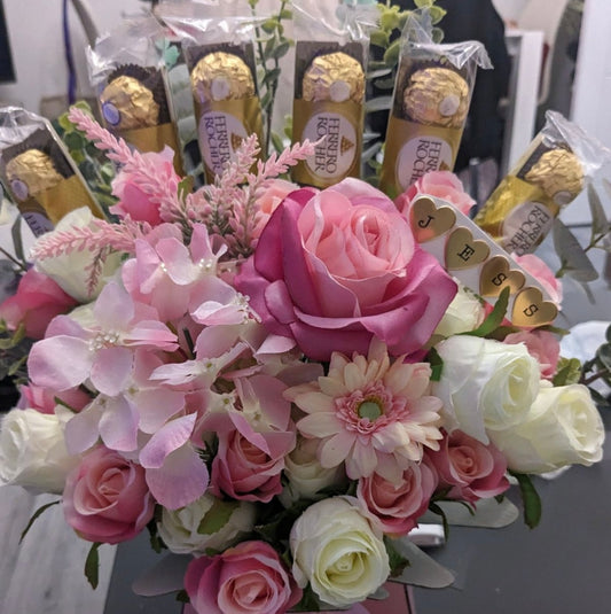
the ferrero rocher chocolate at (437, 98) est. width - 3.0 centimetres.
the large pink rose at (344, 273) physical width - 8.3 centimetres.
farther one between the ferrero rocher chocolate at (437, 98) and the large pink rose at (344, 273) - The ferrero rocher chocolate.
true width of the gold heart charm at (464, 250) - 2.0 centimetres.
